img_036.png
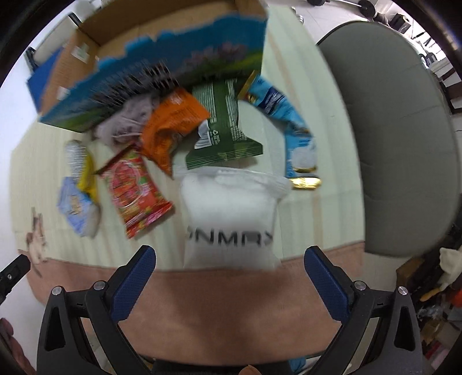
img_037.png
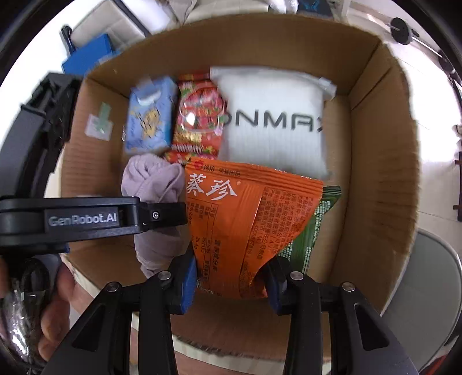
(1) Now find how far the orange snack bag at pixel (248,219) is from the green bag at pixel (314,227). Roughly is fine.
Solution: about 81 mm
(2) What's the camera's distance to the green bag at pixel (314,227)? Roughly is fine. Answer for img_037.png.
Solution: about 134 mm
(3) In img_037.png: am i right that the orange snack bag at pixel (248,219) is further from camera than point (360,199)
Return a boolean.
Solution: false
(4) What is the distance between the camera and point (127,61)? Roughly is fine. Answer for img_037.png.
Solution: about 124 mm
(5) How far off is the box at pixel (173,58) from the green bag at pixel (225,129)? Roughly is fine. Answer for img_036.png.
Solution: about 101 mm
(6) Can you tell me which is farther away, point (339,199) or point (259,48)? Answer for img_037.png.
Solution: point (339,199)
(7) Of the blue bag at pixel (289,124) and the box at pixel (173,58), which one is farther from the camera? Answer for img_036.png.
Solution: the blue bag
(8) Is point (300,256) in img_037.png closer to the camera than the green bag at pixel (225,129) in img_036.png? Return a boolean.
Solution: true
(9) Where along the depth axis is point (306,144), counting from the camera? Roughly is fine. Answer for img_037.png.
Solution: about 126 mm
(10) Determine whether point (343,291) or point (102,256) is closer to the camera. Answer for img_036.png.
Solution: point (343,291)
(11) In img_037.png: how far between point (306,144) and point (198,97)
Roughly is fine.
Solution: about 121 mm
